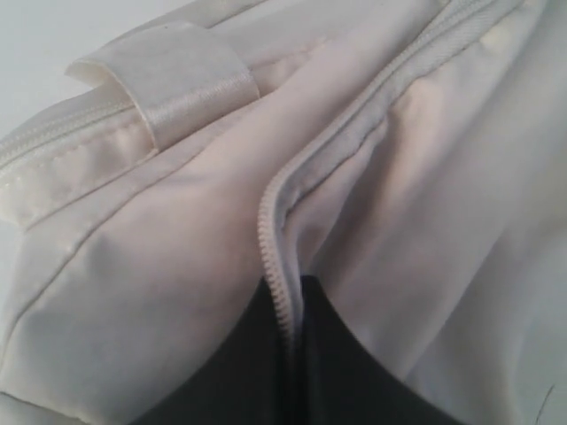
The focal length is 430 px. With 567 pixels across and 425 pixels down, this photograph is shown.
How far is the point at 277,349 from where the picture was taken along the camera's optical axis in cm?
8.5

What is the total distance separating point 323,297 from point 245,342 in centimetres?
2.5

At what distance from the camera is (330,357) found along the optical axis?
0.078 meters

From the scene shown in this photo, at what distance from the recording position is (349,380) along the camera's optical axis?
7.0cm

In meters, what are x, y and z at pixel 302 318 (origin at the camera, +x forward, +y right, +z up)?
(0.094, 0.004, -0.027)

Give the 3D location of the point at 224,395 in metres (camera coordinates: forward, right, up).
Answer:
(0.066, -0.009, -0.031)

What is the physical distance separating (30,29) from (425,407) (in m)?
0.316

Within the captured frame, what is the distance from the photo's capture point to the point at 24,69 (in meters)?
0.277

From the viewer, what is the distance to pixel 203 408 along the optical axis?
63 mm

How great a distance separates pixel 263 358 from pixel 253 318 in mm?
15

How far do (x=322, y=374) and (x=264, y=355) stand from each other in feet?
0.039

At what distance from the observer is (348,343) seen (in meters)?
0.083

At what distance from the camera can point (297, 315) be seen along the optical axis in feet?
0.315

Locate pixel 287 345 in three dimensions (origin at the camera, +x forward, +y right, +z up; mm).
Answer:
(98, 1, -34)

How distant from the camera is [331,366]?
0.075 m

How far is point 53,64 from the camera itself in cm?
28.3
